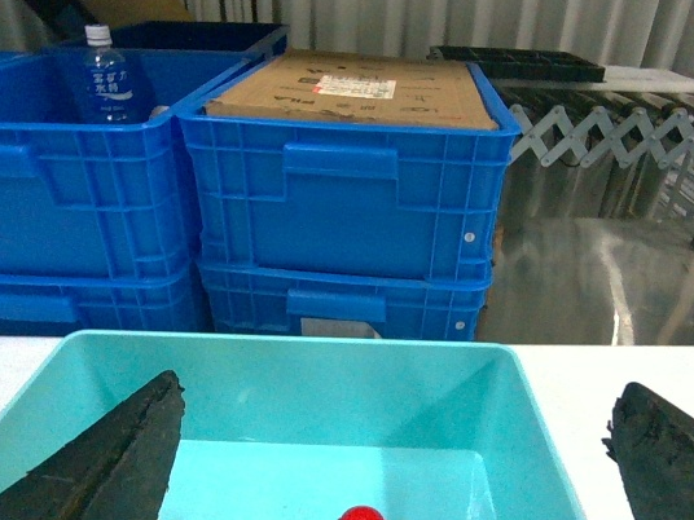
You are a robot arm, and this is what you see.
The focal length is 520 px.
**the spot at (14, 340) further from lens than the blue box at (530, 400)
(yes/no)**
Yes

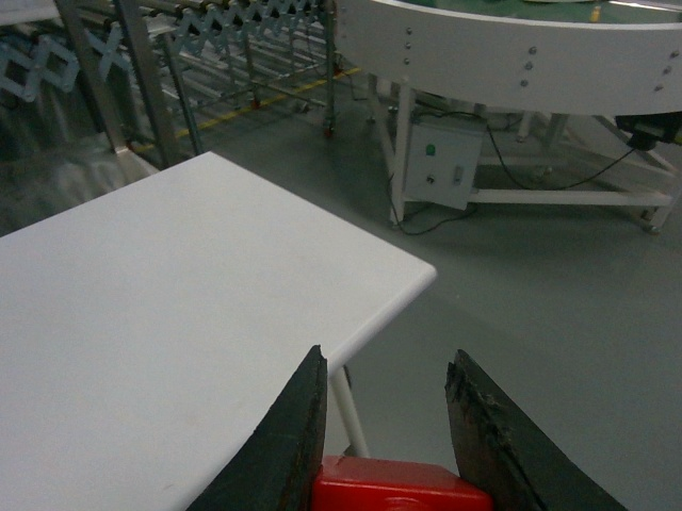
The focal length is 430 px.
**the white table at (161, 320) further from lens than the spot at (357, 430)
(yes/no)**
No

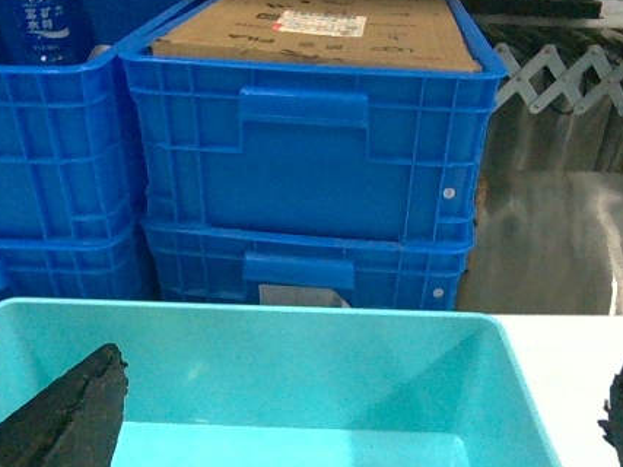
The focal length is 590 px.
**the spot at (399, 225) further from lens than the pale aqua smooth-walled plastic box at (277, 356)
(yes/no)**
Yes

